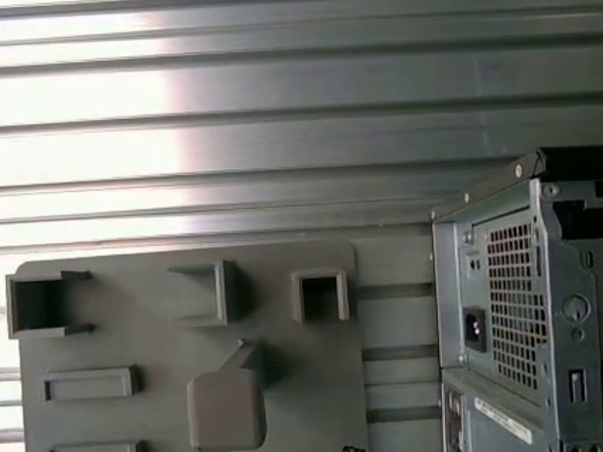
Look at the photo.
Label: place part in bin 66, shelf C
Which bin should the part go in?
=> Bin 66
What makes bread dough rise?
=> Yeast
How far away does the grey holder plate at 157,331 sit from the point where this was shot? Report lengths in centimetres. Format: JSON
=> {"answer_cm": 35.2}
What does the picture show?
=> A grey plate with several raised holders lies on a ribbed metal surface, next to the metal case of a desktop computer.
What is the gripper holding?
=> Nothing that can be seen.
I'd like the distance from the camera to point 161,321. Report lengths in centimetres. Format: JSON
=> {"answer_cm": 35.3}
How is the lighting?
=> It is uneven, with a bright washed-out glare on the left and dimmer areas on the right.
